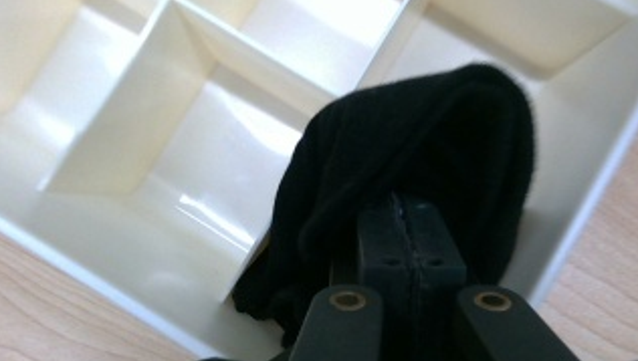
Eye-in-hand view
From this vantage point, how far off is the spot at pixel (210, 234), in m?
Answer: 0.166 m
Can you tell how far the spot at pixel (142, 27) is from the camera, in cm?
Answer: 17.5 cm
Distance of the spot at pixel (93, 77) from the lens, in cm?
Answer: 17.5 cm
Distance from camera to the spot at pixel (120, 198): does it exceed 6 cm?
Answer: yes
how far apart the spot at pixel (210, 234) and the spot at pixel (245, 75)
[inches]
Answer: 2.4 in
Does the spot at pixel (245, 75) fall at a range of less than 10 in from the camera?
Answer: yes
